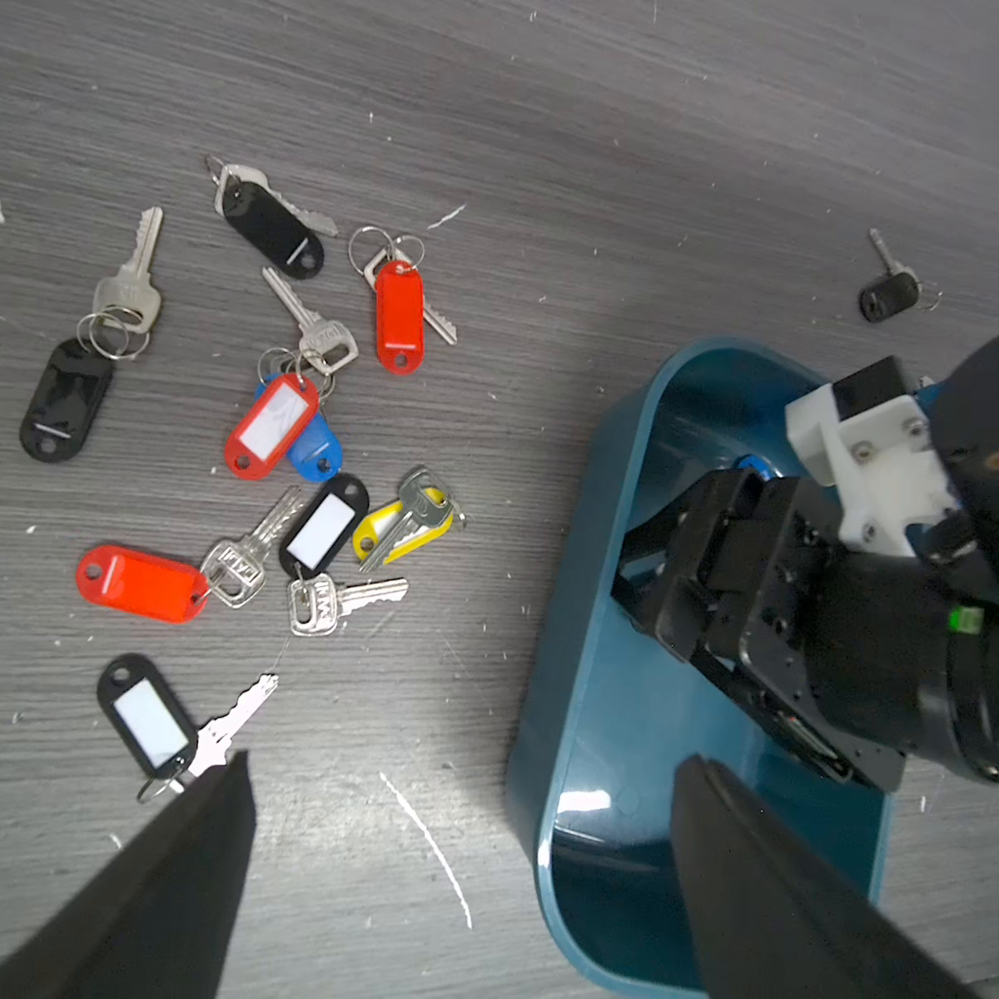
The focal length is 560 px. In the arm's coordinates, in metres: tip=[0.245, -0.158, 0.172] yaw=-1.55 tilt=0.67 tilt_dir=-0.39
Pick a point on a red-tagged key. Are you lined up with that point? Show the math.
Red-tagged key: at (130, 580)
Where the gripper would land, going straight down: (339, 657)
Offset right in the picture ≈ -0.083 m
Offset up in the picture ≈ 0.032 m
Picture right, in the arm's axes = (cos(yaw), sin(yaw)) = (cos(-1.55), sin(-1.55)) = (0.021, -1.000)
Picture up, in the arm's axes = (-sin(yaw), cos(yaw)) = (1.000, 0.021)
Move = offset right × picture right + offset up × picture up = -0.083 × (0.021, -1.000) + 0.032 × (1.000, 0.021) = (0.030, 0.084) m
New position = tip + move = (0.245, -0.158) + (0.030, 0.084) = (0.275, -0.074) m
Distance to move = √(0.030² + 0.084²) = 0.089 m
Lined up (within 0.02 m)? 0.089 ≥ 0.02, so no
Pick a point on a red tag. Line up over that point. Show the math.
Red tag: at (401, 345)
Where the gripper would land, going straight down: (339, 657)
Offset right in the picture ≈ 0.025 m
Offset up in the picture ≈ 0.134 m
Picture right, in the arm's axes = (cos(yaw), sin(yaw)) = (cos(-1.55), sin(-1.55)) = (0.021, -1.000)
Picture up, in the arm's axes = (-sin(yaw), cos(yaw)) = (1.000, 0.021)
Move = offset right × picture right + offset up × picture up = 0.025 × (0.021, -1.000) + 0.134 × (1.000, 0.021) = (0.135, -0.022) m
New position = tip + move = (0.245, -0.158) + (0.135, -0.022) = (0.380, -0.180) m
Distance to move = √(0.135² + (-0.022)²) = 0.137 m
Lined up before moving (within 0.02 m)? 0.137 ≥ 0.02, so no
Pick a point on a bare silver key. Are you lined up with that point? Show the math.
Bare silver key: at (124, 289)
Where the gripper would land, going straight down: (339, 657)
Offset right in the picture ≈ -0.093 m
Offset up in the picture ≈ 0.145 m
Picture right, in the arm's axes = (cos(yaw), sin(yaw)) = (cos(-1.55), sin(-1.55)) = (0.021, -1.000)
Picture up, in the arm's axes = (-sin(yaw), cos(yaw)) = (1.000, 0.021)
Move = offset right × picture right + offset up × picture up = -0.093 × (0.021, -1.000) + 0.145 × (1.000, 0.021) = (0.143, 0.096) m
New position = tip + move = (0.245, -0.158) + (0.143, 0.096) = (0.388, -0.062) m
Distance to move = √(0.143² + 0.096²) = 0.172 m
Lined up (within 0.02 m)? 0.172 ≥ 0.02, so no
